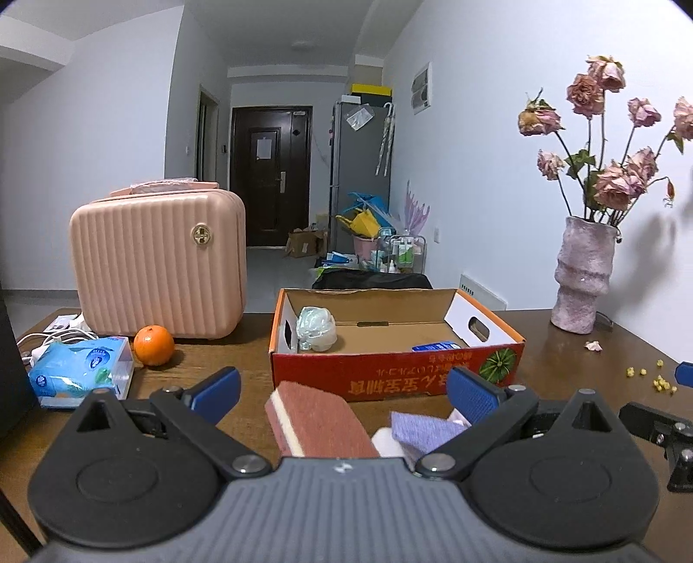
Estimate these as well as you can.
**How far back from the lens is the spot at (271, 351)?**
Roughly 34.1 cm from the viewpoint.

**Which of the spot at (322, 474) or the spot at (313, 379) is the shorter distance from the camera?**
The spot at (322, 474) is closer.

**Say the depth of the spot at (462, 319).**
Estimated at 54.7 cm.

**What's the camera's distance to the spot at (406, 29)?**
Its depth is about 215.0 cm.

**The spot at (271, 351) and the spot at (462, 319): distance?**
Just about 35.4 cm.

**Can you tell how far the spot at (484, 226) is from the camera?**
That's 134.5 cm.

